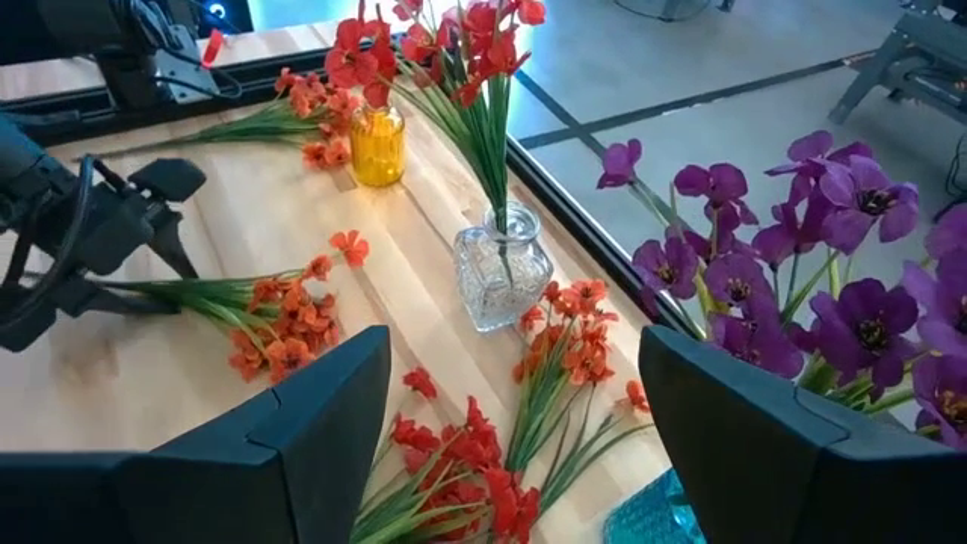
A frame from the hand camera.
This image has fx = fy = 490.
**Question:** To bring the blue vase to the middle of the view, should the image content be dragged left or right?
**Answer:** left

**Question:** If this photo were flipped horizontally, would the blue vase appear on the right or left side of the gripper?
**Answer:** left

